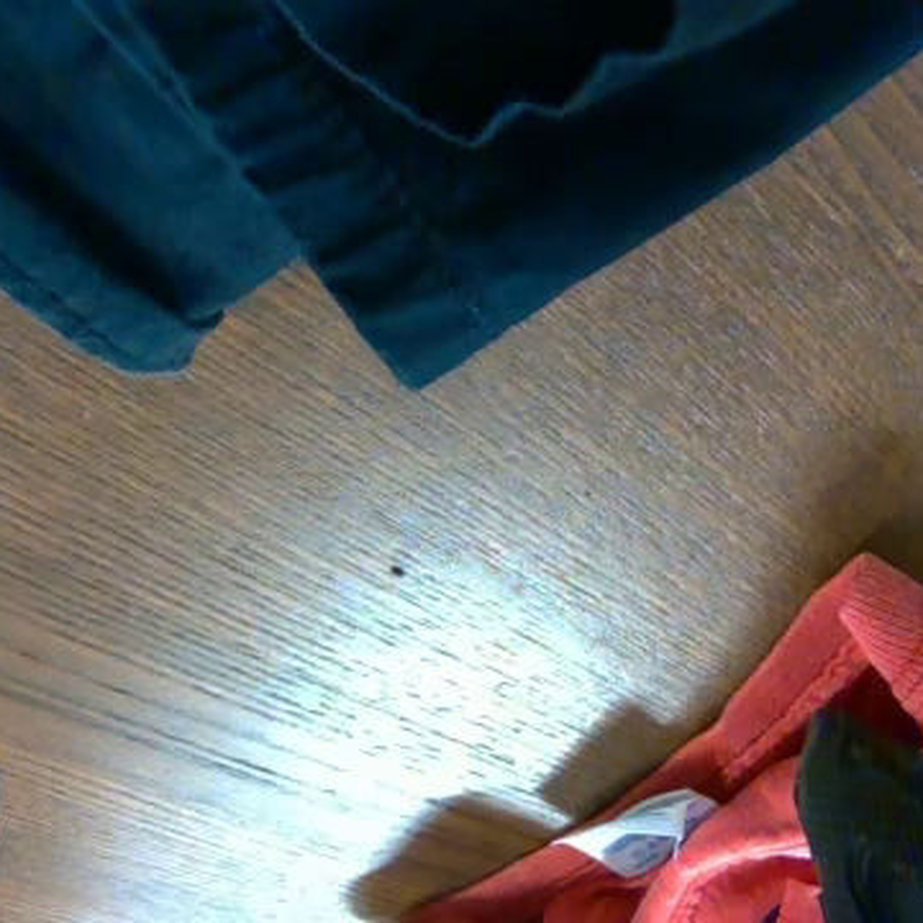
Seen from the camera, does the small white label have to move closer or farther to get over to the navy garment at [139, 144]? closer
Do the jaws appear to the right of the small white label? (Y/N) N
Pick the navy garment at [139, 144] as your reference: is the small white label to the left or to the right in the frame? right
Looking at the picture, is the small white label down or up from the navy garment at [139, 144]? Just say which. down
